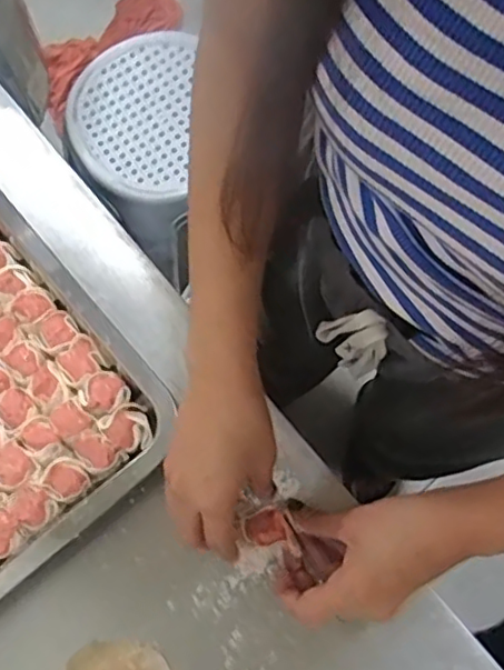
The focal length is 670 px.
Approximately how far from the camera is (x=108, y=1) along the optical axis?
60.26 inches

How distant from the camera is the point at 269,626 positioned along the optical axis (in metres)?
0.472

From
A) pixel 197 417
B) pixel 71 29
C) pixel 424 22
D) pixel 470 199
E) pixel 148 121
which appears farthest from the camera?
pixel 71 29

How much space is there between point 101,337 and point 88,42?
123.5 centimetres

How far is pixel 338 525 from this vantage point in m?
0.443

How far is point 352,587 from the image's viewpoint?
41.5 centimetres

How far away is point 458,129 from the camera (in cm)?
22.3

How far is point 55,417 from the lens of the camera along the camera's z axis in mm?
484

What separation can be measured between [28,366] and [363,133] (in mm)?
332

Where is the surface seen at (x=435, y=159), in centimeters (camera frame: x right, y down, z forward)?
(6.4, -6.1, 23.6)

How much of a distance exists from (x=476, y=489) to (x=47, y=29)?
145.2cm

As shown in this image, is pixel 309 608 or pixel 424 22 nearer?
pixel 424 22

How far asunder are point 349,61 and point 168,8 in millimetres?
1470

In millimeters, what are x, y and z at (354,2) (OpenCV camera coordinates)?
(33, -109, 222)

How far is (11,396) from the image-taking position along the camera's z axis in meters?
0.488

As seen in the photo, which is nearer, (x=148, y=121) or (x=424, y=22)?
(x=424, y=22)

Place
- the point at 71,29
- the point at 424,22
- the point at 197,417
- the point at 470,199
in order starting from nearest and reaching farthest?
the point at 424,22 → the point at 470,199 → the point at 197,417 → the point at 71,29

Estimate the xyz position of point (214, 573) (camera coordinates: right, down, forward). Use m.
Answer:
(-0.027, 0.171, 0.480)

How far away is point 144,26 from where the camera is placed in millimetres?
1537

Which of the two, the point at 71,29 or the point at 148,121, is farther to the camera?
the point at 71,29

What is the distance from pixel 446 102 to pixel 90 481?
0.363 meters

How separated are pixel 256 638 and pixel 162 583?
0.076 metres

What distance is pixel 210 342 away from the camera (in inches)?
15.74
